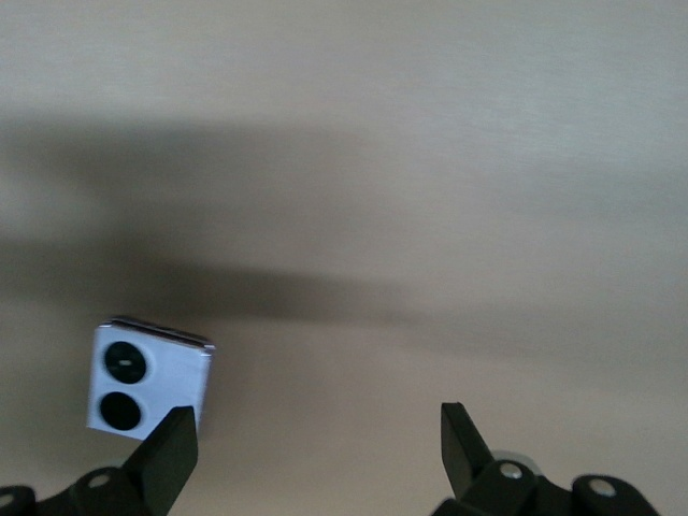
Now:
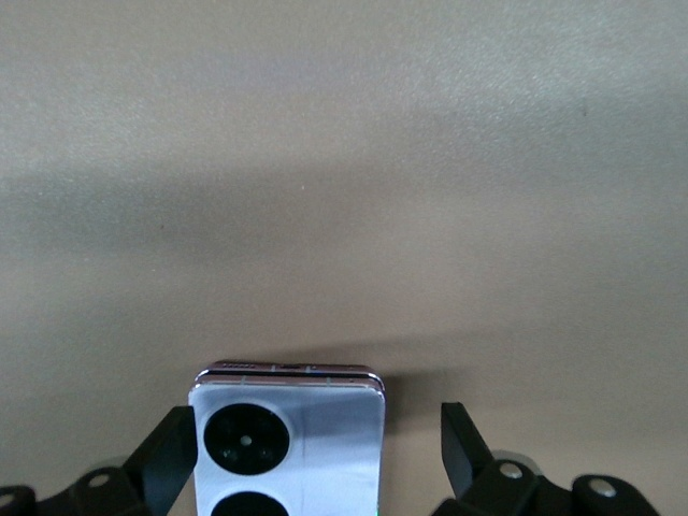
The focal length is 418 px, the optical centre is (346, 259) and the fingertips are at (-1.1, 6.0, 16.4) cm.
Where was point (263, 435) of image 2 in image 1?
[135, 362]
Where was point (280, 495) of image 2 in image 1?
[139, 398]
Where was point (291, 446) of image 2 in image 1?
[150, 372]
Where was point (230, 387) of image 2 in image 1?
[122, 331]
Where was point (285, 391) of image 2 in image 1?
[153, 341]
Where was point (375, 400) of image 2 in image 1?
[201, 358]
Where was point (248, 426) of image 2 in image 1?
[128, 355]
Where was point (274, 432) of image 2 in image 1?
[141, 362]
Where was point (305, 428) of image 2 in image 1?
[160, 364]
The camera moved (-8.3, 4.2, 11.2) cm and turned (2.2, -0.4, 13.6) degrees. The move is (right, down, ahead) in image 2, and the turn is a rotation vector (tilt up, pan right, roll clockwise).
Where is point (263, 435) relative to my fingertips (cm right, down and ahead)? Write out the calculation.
Match in image 1: (135, 362)
Lens distortion: small
Corrected for the turn = (135, 362) rotated by (-2.2, 0.4, -13.6) degrees = (168, 426)
Parallax in x = 168 − 263 = -95 px
Pixels from centre = 168 − 346 = -178 px
Depth = (focal length × move right − pixels from centre × move ahead) / parallax = (418 × (-8.3) − (-178) × 11.2) / (-95) = (-3469.4 − (-1993.6)) / (-95) = -1475.8 / (-95) = 15.5 cm
Right of the camera = (x − centre x) × depth / focal length = (263 − 346) × 15.5 / 418 = -3.1 cm
Down from the camera = (y − centre y) × depth / focal length = (435 − 259) × 15.5 / 418 = 6.5 cm
From the fingertips = (right, down, depth) − fingertips = (-3.1, 6.5, 15.5) − (-1.1, 6.0, 16.4) = (-2.0, 0.5, -0.9) cm
Would the fingertips close on that exact spot? maybe
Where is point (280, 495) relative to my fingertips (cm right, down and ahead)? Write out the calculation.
Match in image 1: (139, 398)
Lens distortion: small
Corrected for the turn = (139, 398) rotated by (-2.2, 0.4, -13.6) degrees = (180, 461)
Parallax in x = 180 − 280 = -100 px
Pixels from centre = 180 − 346 = -166 px
Depth = (focal length × move right − pixels from centre × move ahead) / parallax = (418 × (-8.3) − (-166) × 11.2) / (-100) = (-3469.4 − (-1859.2)) / (-100) = -1610.2 / (-100) = 16.1 cm
Right of the camera = (x − centre x) × depth / focal length = (280 − 346) × 16.1 / 418 = -2.5 cm
Down from the camera = (y − centre y) × depth / focal length = (495 − 259) × 16.1 / 418 = 9.1 cm
From the fingertips = (right, down, depth) − fingertips = (-2.5, 9.1, 16.1) − (-1.1, 6.0, 16.4) = (-1.4, 3.1, -0.3) cm
Would the fingertips close on that exact spot? no
